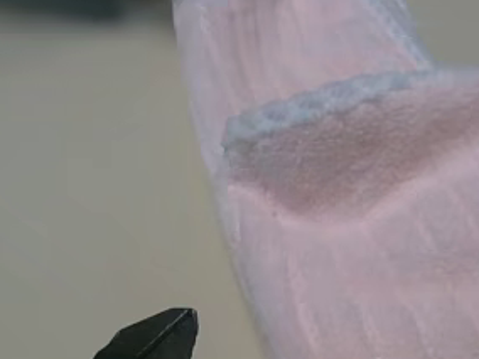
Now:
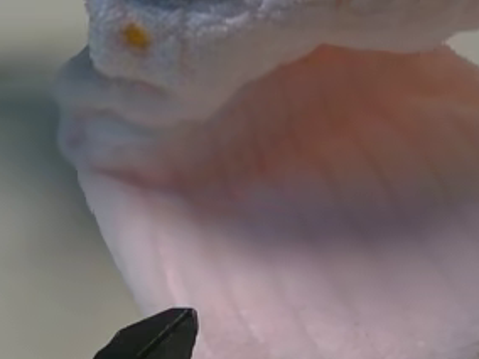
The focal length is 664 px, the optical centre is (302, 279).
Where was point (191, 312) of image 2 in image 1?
on the gripper
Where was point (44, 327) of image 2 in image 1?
hidden
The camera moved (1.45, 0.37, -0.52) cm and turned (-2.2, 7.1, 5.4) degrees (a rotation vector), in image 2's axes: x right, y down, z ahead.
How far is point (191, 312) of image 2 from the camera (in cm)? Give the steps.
Same point in image 1: it moves with the camera, so can't triangulate
Depth by eye ≈ 12.2 cm
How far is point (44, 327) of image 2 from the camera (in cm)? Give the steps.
Same point in image 1: hidden, so can't triangulate
Depth by eye ≈ 18.9 cm
